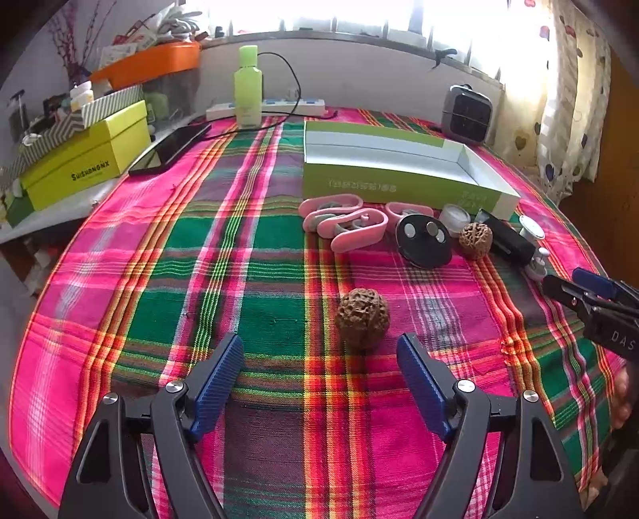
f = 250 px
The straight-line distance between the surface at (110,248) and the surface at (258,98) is 33 cm.
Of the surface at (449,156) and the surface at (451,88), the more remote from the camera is the surface at (451,88).
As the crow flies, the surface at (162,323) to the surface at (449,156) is 40 cm.
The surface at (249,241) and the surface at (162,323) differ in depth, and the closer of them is the surface at (162,323).
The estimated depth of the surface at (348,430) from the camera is 10 cm.
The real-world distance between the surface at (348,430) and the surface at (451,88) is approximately 61 cm.
